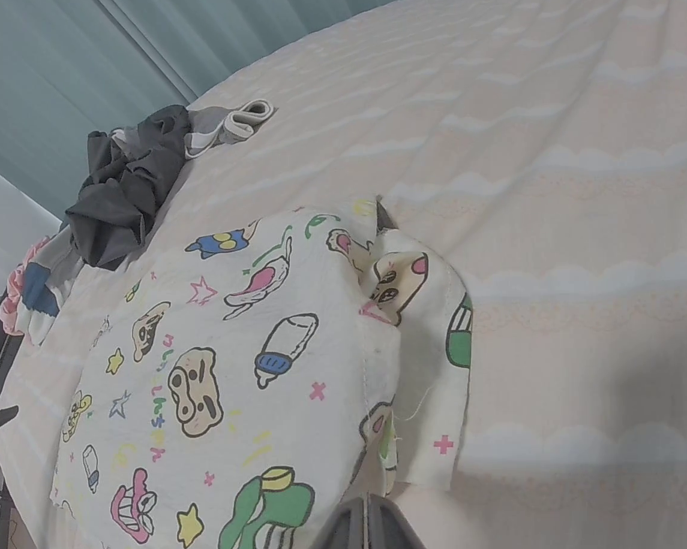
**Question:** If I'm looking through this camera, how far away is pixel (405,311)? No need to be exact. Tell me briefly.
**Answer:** It's 14 centimetres away.

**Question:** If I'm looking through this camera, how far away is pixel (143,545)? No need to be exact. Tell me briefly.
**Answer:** It's 11 centimetres away.

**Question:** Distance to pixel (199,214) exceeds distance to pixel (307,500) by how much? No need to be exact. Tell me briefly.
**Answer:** Roughly 29 centimetres farther from the camera.

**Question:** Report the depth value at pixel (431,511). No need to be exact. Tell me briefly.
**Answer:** Its depth is about 10 centimetres.

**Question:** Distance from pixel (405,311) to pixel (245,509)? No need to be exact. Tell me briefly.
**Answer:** The distance is about 11 centimetres.

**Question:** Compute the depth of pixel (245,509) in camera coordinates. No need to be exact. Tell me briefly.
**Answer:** Estimated at 10 centimetres.

